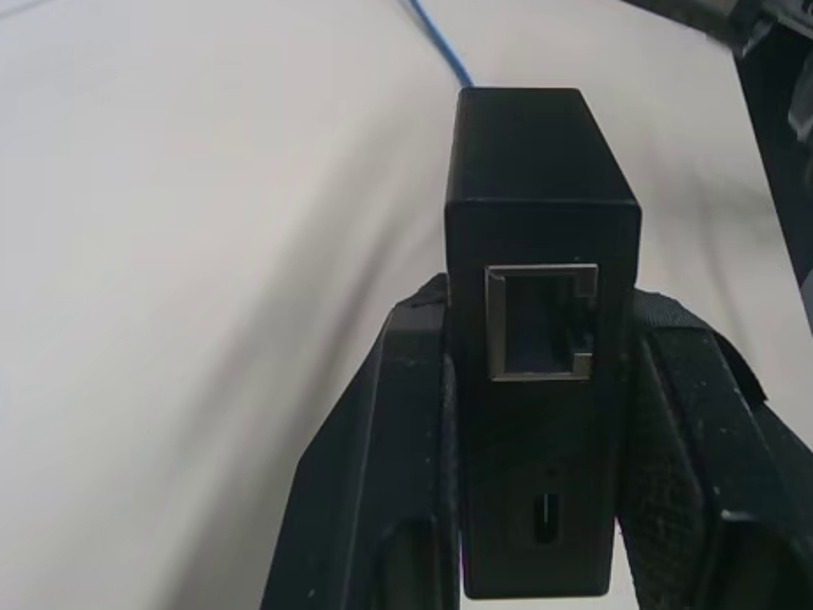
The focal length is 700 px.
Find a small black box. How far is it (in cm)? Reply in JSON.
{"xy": [543, 215], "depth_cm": 7.2}
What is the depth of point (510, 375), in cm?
7.5
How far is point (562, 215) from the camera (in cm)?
7.2
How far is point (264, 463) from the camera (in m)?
0.17
